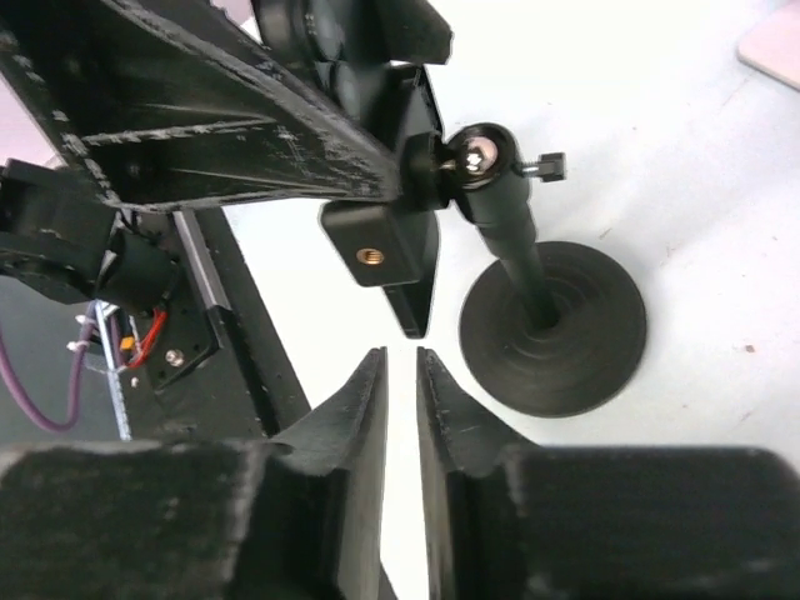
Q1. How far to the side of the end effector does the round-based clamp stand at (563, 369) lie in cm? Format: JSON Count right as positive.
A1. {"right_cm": 9.5}

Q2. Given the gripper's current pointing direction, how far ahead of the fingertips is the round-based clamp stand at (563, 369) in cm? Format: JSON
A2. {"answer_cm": 7.1}

